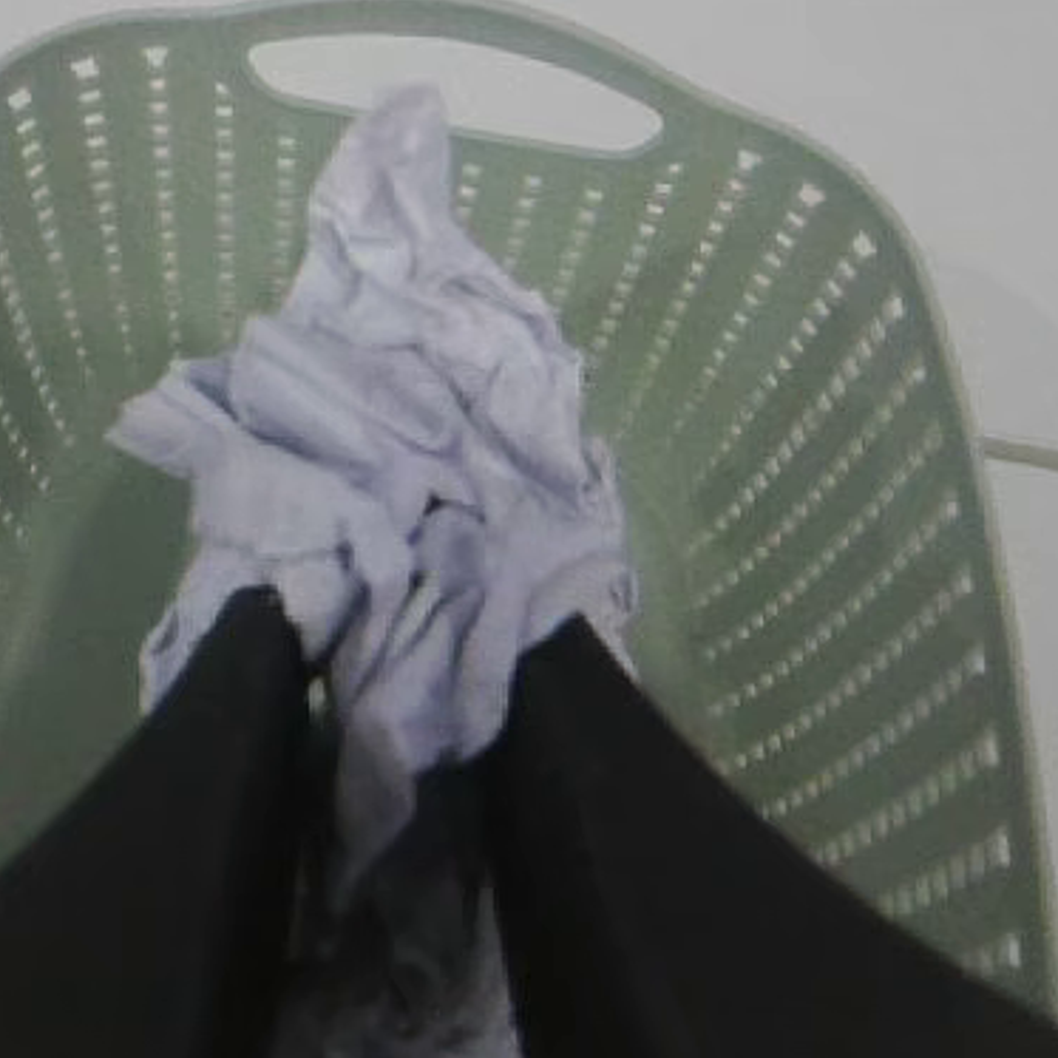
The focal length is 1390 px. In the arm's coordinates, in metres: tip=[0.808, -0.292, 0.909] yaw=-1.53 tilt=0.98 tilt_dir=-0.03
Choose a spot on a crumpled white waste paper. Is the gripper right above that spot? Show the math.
Crumpled white waste paper: at (395, 446)
Going straight down, the gripper lands at: (386, 626)
Error right in the image ≈ -0.001 m
Error up in the image ≈ 0.010 m
Image right, in the arm's axes = (cos(yaw), sin(yaw)) = (cos(-1.53), sin(-1.53)) = (0.041, -0.999)
Image up, in the arm's axes = (-sin(yaw), cos(yaw)) = (0.999, 0.041)
Move = error right · image right + error up · image up = -0.001 · (0.041, -0.999) + 0.010 · (0.999, 0.041) = (0.010, 0.001) m
Goal = tip + move = (0.808, -0.292) + (0.010, 0.001) = (0.818, -0.291) m
Length of the move = √(0.010² + 0.001²) = 0.010 m
Lined up (within 0.02 m)? 0.010 < 0.02, so yes
